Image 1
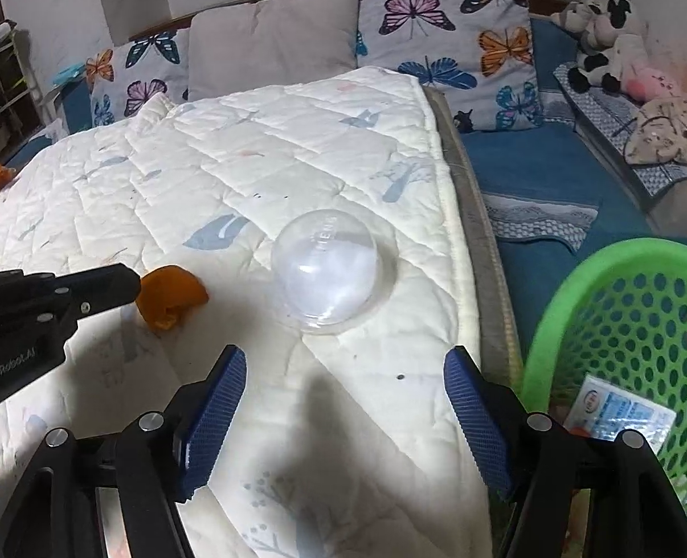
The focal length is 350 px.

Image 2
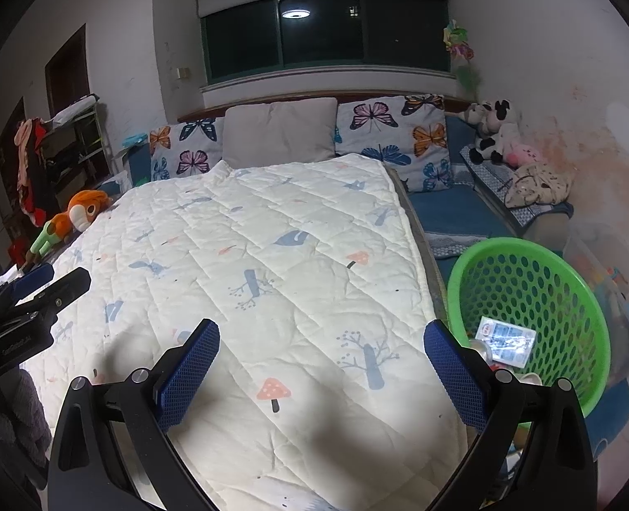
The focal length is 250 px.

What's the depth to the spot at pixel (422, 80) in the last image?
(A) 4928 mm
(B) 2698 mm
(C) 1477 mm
C
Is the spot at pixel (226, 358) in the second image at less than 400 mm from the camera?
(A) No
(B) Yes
B
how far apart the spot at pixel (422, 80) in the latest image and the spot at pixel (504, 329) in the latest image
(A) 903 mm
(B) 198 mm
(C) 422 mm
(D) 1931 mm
D
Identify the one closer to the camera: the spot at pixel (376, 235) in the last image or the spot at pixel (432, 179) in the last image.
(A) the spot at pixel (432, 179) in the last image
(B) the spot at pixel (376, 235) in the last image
B
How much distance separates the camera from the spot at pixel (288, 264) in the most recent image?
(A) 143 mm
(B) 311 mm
B
